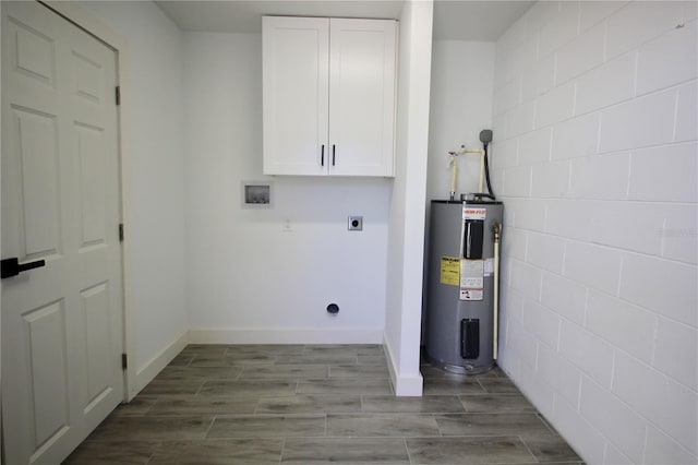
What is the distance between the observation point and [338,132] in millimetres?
2424

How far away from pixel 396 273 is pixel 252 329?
1.40 meters

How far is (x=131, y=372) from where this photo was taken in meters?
2.04

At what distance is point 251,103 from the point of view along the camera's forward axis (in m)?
2.68

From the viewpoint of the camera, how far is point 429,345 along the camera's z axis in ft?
8.46

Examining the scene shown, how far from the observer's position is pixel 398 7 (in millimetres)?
2230

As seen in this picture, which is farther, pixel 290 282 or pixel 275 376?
pixel 290 282

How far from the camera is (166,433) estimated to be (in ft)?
5.80

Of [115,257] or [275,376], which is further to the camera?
[275,376]

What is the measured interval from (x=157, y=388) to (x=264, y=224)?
1.39 metres

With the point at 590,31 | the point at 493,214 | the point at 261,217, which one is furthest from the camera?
the point at 261,217

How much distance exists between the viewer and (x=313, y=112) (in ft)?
7.89

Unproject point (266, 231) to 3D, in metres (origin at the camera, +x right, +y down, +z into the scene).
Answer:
(-0.71, 0.00, 2.78)

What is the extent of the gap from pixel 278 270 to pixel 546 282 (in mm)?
2015

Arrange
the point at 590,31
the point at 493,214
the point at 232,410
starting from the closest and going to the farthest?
the point at 590,31 → the point at 232,410 → the point at 493,214

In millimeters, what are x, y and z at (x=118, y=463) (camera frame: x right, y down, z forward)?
(-1128, 1128, 1573)

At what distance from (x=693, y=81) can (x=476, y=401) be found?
1.93m

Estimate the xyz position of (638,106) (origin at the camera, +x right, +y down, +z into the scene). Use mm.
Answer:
(1229, -535, 1365)

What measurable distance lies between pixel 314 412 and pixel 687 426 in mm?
1683

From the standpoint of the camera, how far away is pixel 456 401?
2.09 metres

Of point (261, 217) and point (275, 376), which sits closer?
point (275, 376)

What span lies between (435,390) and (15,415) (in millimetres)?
2177

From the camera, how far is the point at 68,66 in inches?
60.4
